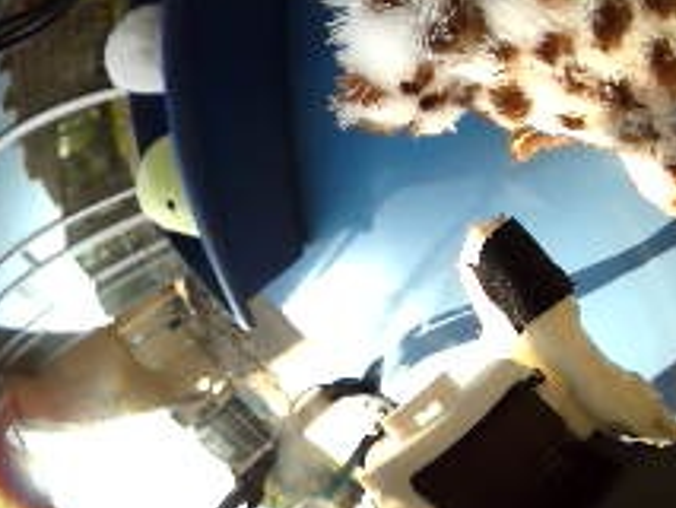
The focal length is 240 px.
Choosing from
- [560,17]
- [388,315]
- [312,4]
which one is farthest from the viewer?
[388,315]

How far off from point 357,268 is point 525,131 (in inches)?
6.93

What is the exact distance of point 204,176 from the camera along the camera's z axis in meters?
0.131

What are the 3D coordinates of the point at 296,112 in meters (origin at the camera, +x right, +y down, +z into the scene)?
(-0.037, -0.111, 0.174)

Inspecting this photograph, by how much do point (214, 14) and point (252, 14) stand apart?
0.099 ft

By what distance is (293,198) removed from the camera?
21.0 centimetres

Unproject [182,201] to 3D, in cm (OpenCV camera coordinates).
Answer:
(-12.5, -3.6, 17.5)

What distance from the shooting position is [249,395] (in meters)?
5.012

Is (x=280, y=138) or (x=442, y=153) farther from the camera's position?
(x=280, y=138)

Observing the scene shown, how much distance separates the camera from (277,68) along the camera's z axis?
0.144m

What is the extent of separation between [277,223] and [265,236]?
0.016m

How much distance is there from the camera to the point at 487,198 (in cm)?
11.6

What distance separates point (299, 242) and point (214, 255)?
93mm

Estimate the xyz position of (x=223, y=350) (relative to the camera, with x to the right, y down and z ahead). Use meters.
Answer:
(-2.562, 2.200, 5.153)

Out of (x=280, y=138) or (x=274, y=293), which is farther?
(x=274, y=293)

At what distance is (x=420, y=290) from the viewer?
19.0cm

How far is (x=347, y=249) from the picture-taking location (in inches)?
8.67

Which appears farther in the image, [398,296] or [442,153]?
[398,296]

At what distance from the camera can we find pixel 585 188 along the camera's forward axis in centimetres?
7.7

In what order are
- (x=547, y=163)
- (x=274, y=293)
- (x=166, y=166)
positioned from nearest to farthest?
(x=547, y=163)
(x=166, y=166)
(x=274, y=293)

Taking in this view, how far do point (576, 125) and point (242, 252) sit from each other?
0.658 feet

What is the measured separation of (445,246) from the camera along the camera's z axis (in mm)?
151

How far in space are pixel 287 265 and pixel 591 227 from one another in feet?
0.771
